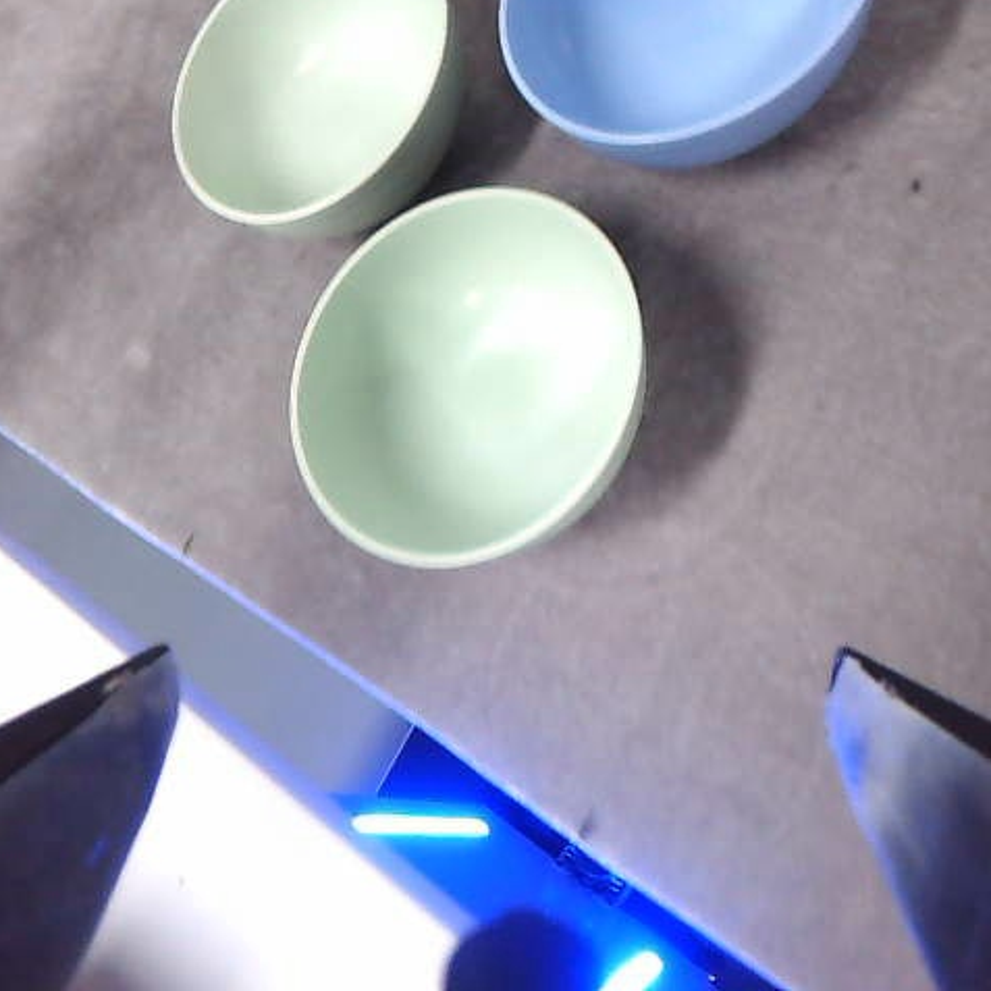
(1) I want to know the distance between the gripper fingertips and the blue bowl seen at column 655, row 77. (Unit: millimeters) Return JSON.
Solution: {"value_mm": 318}
